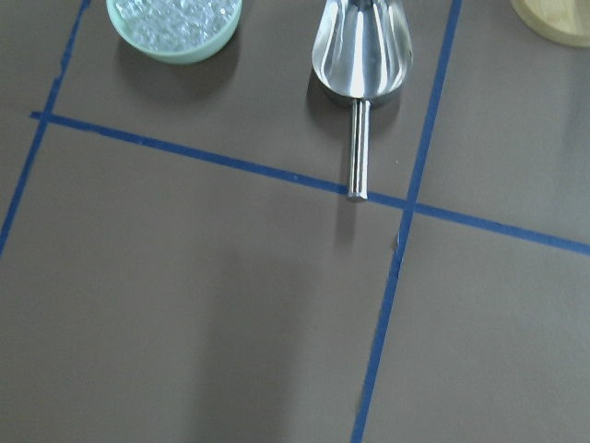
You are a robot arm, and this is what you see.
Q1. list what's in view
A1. A pale green bowl of clear pieces, a metal scoop, part of a round tan object, and a grey surface with blue lines.

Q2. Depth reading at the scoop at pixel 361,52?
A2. Approx. 17.0 inches

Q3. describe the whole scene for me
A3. A grey surface is divided up by thin blue lines, and most of it is empty. Along the top edge are a pale green bowl of clear, glassy pieces, a shiny metal scoop with its handle pointing down the frame, and part of a round tan object. No gripper fingers are visible.

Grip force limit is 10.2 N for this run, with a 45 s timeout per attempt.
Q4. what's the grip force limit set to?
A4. 10.2 N

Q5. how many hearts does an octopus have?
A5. Three

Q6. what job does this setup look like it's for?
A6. Probably scooping or transferring the clear pieces from the bowl, though nothing is being moved in this frame.

